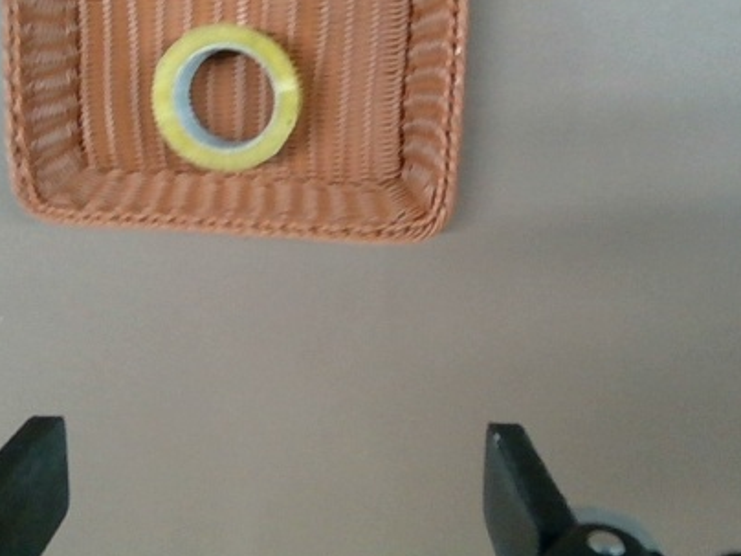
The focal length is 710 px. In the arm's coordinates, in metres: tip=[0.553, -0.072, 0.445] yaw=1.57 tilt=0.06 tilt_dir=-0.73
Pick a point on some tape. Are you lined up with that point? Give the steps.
Tape: pixel (176, 120)
Where the gripper would land: (332, 200)
Error right in the picture ≈ -0.118 m
Error up in the picture ≈ 0.068 m
Picture right, in the arm's axes = (cos(yaw), sin(yaw)) = (cos(1.57), sin(1.57)) = (0.001, 1.000)
Picture up, in the arm's axes = (-sin(yaw), cos(yaw)) = (-1.000, 0.001)
Move = error right × picture right + error up × picture up = -0.118 × (0.001, 1.000) + 0.068 × (-1.000, 0.001) = (-0.068, -0.118) m
Target = tip + move = (0.553, -0.072) + (-0.068, -0.118) = (0.485, -0.190) m
Length of the move = √((-0.068)² + (-0.118)²) = 0.136 m
Lined up (within 0.02 m)? 0.136 ≥ 0.02, so no
